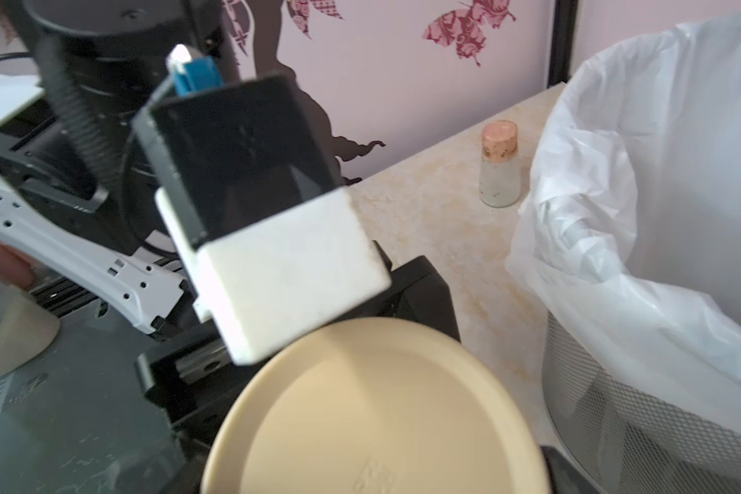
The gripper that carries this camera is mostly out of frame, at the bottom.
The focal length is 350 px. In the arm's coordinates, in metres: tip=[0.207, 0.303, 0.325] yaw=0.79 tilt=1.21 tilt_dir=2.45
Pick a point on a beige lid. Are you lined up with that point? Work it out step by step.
Beige lid: pixel (376, 485)
Going straight down, the gripper lands at: (379, 472)
Offset right in the picture ≈ 0.003 m
Offset up in the picture ≈ -0.008 m
Picture right, in the arm's axes = (cos(yaw), sin(yaw)) = (cos(0.79), sin(0.79)) = (0.704, 0.710)
Picture up, in the arm's axes = (-sin(yaw), cos(yaw)) = (-0.710, 0.704)
Move = offset right × picture right + offset up × picture up = 0.003 × (0.704, 0.710) + (-0.008) × (-0.710, 0.704) = (0.008, -0.004) m
Goal = tip + move = (0.207, 0.303) + (0.008, -0.004) = (0.215, 0.299) m
Length of the move = √(0.008² + (-0.004)²) = 0.009 m
Lined up (within 0.02 m)? 0.009 < 0.02, so yes
